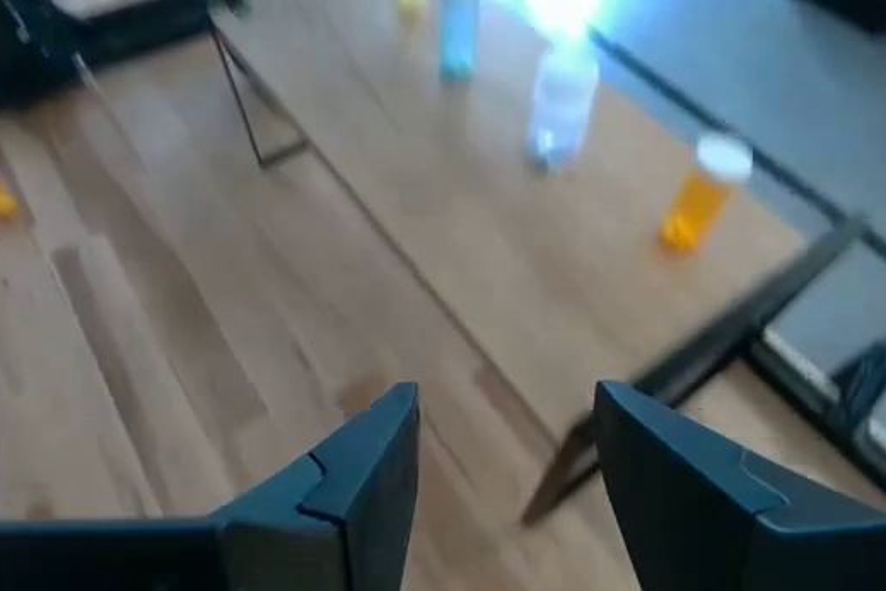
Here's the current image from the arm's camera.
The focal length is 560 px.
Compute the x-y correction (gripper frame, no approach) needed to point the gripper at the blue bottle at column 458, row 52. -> 15 mm left, 85 mm up
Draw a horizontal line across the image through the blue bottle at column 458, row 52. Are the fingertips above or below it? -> below
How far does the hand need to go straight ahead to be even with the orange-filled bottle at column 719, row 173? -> ~164 mm
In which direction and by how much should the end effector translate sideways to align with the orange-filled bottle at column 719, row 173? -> 107 mm right
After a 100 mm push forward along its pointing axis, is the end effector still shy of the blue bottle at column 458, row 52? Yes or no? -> yes
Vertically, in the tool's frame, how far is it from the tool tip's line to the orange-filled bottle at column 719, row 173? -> 25 mm up
